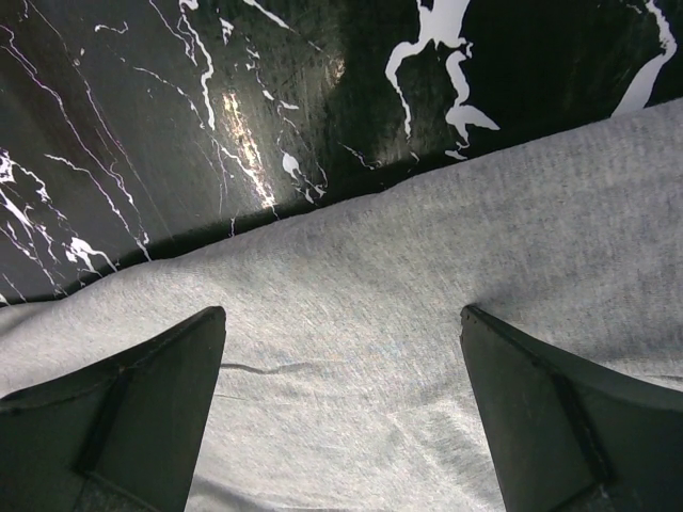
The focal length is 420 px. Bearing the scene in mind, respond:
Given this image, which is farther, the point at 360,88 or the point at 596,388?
the point at 360,88

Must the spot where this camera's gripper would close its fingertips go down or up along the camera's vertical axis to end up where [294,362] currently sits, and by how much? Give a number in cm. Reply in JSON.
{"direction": "down", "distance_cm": 2.7}

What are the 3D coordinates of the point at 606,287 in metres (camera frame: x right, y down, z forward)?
(0.076, 0.008, 0.121)

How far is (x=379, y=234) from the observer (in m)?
0.135

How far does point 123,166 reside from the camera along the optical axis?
161 millimetres

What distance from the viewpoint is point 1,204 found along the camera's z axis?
0.204 metres

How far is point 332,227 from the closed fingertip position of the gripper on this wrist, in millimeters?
32

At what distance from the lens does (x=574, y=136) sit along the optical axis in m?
0.102

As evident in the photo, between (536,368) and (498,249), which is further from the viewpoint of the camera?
(498,249)

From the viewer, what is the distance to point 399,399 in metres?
0.187

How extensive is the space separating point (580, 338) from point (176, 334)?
0.123m

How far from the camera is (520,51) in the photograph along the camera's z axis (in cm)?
9.6

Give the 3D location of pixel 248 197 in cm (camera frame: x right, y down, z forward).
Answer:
(-3.5, -2.3, 15.0)

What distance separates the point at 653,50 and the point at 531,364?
0.238 feet

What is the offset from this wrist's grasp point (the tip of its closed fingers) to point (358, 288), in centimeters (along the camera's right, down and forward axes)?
(0.6, -0.9, 0.1)

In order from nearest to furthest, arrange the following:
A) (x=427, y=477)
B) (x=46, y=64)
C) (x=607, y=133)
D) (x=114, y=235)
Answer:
(x=607, y=133) < (x=46, y=64) < (x=114, y=235) < (x=427, y=477)

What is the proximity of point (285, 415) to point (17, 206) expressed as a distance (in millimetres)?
171

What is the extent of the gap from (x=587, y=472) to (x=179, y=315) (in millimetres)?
169

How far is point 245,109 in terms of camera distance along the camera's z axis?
129 mm

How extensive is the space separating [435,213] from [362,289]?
4.1cm

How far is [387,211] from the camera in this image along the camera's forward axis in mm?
130

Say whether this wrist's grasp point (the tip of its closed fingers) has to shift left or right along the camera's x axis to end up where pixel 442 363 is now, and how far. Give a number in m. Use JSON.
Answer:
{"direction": "right", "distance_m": 0.040}

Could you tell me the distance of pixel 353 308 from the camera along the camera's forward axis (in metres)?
0.157

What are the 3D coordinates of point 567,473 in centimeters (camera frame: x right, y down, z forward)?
(4.2, 4.1, 7.9)

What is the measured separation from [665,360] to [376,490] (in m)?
0.188

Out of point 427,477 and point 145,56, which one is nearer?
point 145,56

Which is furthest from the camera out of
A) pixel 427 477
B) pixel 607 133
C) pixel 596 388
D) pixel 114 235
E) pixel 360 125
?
pixel 427 477
